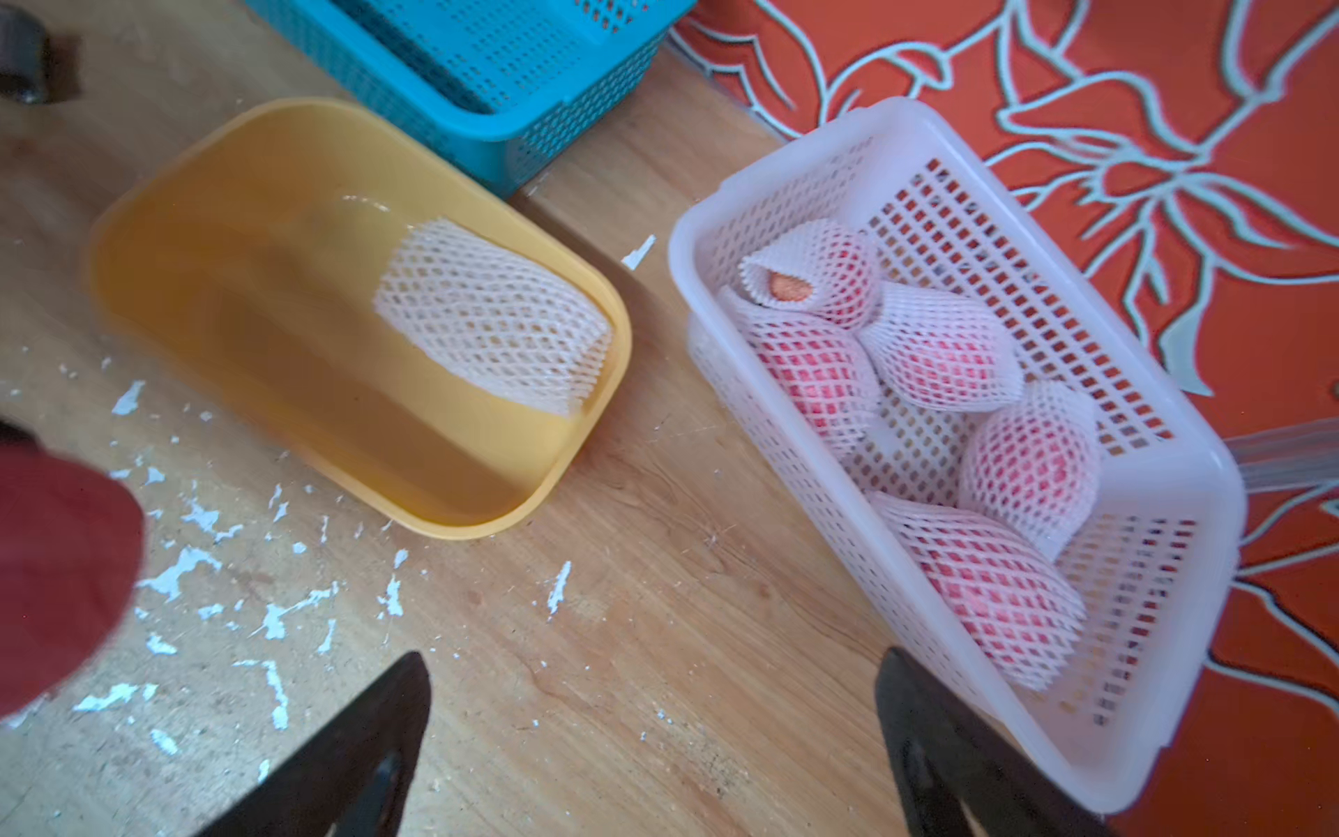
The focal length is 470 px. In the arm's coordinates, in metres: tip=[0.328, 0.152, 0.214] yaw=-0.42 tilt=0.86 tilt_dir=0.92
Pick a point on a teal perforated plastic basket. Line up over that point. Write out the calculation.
Teal perforated plastic basket: pixel (490, 77)
Going straight down, the gripper lands at: (569, 626)
Gap right in the image ≈ -0.092 m
Gap up in the image ≈ 0.384 m
Image right, in the arm's axes = (cos(yaw), sin(yaw)) = (cos(-0.42), sin(-0.42)) = (0.913, -0.408)
Image up, in the arm's axes = (-sin(yaw), cos(yaw)) = (0.408, 0.913)
Move = gap right × image right + gap up × image up = -0.092 × (0.913, -0.408) + 0.384 × (0.408, 0.913) = (0.073, 0.388) m
Goal = tip + move = (0.328, 0.152) + (0.073, 0.388) = (0.401, 0.540) m
Length of the move = √(0.073² + 0.388²) = 0.395 m
Already lined up (within 0.02 m)? 0.395 ≥ 0.02, so no
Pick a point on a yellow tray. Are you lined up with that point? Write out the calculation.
Yellow tray: pixel (239, 257)
Going straight down, the gripper lands at: (569, 626)
Gap right in the image ≈ -0.217 m
Gap up in the image ≈ 0.196 m
Image right, in the arm's axes = (cos(yaw), sin(yaw)) = (cos(-0.42), sin(-0.42)) = (0.913, -0.408)
Image up, in the arm's axes = (-sin(yaw), cos(yaw)) = (0.408, 0.913)
Move = gap right × image right + gap up × image up = -0.217 × (0.913, -0.408) + 0.196 × (0.408, 0.913) = (-0.118, 0.267) m
Goal = tip + move = (0.328, 0.152) + (-0.118, 0.267) = (0.210, 0.419) m
Length of the move = √((-0.118)² + 0.267²) = 0.292 m
Lined up (within 0.02 m)? 0.292 ≥ 0.02, so no
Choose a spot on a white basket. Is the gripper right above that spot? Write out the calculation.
White basket: pixel (886, 172)
Going straight down, the gripper lands at: (569, 626)
Gap right in the image ≈ 0.223 m
Gap up in the image ≈ 0.314 m
Image right, in the arm's axes = (cos(yaw), sin(yaw)) = (cos(-0.42), sin(-0.42)) = (0.913, -0.408)
Image up, in the arm's axes = (-sin(yaw), cos(yaw)) = (0.408, 0.913)
Move = gap right × image right + gap up × image up = 0.223 × (0.913, -0.408) + 0.314 × (0.408, 0.913) = (0.332, 0.196) m
Goal = tip + move = (0.328, 0.152) + (0.332, 0.196) = (0.660, 0.348) m
Length of the move = √(0.332² + 0.196²) = 0.386 m
Lined up (within 0.02 m)? 0.386 ≥ 0.02, so no
